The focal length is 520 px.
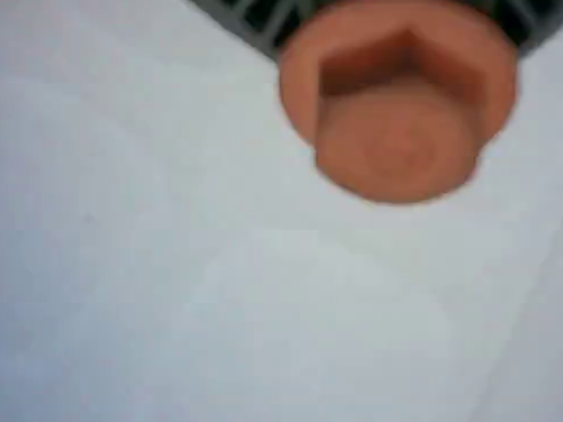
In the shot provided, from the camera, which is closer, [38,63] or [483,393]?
[38,63]

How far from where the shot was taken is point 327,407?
0.293 m

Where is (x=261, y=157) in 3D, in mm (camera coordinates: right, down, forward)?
(-9, -24, 229)

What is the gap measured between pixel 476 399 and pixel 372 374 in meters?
0.061

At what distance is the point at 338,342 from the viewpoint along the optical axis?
275 millimetres

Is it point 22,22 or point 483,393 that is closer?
point 22,22

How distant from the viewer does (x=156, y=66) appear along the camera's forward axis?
0.209m

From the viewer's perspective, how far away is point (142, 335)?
0.875 ft

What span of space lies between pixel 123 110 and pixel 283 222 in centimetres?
8.8

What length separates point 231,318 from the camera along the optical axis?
10.44 inches

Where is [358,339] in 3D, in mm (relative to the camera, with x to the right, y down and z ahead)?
(39, 66, 274)

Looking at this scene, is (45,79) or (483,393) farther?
(483,393)

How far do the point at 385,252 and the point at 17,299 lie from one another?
0.181 metres

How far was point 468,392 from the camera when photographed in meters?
0.293

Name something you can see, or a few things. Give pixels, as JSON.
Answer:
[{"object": "copper bolt", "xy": [397, 102]}]

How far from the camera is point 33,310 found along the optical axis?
256 mm

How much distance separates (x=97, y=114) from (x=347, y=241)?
127mm

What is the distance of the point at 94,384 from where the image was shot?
0.912ft
